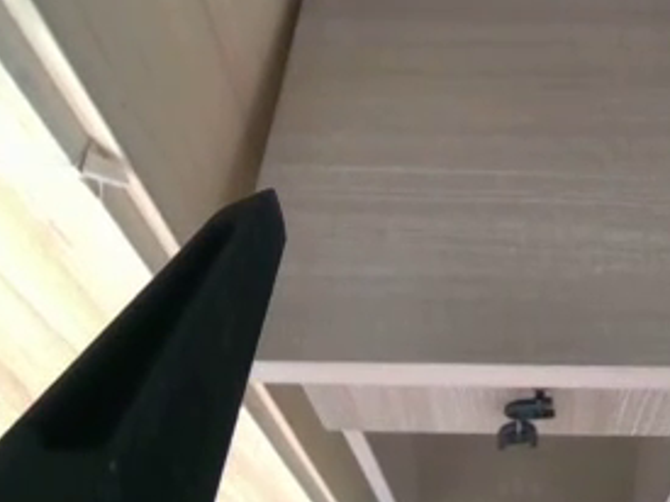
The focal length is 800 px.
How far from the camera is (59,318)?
1.774 ft

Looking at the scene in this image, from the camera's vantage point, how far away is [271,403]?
64.9 cm

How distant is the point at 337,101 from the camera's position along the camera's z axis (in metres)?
0.547

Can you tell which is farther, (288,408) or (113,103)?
(288,408)

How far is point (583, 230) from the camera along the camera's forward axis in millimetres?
461

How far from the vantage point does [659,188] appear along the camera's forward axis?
0.468 meters

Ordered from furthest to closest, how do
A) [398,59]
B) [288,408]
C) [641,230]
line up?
[288,408] → [398,59] → [641,230]

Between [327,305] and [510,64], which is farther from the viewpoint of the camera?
[510,64]

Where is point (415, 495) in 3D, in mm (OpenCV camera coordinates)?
(94, 285, 944)

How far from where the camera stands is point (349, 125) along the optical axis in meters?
0.534

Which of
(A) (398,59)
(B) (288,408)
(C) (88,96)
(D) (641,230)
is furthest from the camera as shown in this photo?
(B) (288,408)

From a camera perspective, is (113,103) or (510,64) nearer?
(113,103)

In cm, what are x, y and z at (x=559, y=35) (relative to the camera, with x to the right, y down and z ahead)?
(15.5, -15.0, 55.2)

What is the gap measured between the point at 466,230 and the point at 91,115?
0.206 meters

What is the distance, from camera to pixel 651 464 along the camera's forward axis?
80.2 cm

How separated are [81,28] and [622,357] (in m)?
0.299

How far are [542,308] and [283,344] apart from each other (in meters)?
0.141

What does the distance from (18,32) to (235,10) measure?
19.7cm

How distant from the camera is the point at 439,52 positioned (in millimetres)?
559

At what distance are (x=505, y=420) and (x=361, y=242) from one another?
0.142m

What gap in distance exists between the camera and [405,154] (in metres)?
0.514

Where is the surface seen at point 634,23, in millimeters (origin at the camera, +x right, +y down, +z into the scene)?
(210, -162, 550)

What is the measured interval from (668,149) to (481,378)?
0.191 metres
